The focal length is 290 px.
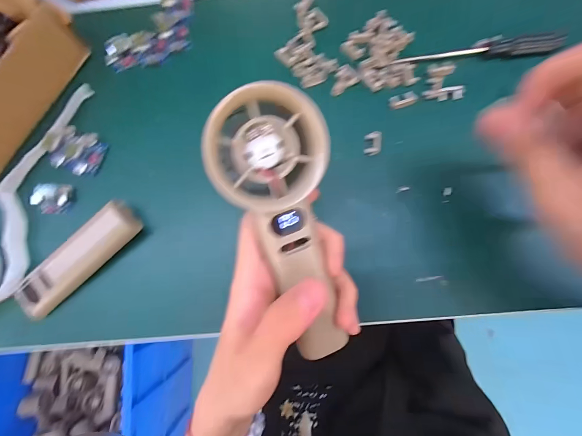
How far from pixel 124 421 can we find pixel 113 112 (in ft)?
1.93

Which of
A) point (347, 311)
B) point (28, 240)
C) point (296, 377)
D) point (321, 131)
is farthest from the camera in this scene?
point (296, 377)

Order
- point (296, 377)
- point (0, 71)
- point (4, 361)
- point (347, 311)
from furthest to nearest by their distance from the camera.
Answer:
point (4, 361)
point (296, 377)
point (0, 71)
point (347, 311)

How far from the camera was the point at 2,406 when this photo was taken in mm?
726

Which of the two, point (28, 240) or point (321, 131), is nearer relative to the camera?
point (321, 131)

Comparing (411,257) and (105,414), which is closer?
(411,257)

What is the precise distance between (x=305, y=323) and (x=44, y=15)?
0.30 m

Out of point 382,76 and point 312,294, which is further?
point 382,76

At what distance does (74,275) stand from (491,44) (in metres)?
0.38

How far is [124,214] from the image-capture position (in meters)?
0.22

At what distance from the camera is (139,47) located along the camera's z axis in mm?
253

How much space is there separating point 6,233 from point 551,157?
0.37 m

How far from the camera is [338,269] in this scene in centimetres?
17.9

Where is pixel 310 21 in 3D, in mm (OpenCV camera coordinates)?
(17, -171, 253)

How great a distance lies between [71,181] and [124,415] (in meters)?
0.53

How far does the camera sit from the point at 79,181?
24.5 centimetres

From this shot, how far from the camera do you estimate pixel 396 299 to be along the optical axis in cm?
29.0

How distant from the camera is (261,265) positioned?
168mm

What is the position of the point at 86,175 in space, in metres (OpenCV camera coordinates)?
(-0.175, -0.036, 0.246)

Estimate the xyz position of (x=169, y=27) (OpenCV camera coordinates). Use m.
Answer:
(-0.108, -0.169, 0.257)

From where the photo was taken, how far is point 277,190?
0.15m

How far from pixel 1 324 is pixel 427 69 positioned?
411 mm

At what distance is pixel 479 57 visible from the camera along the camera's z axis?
242 millimetres
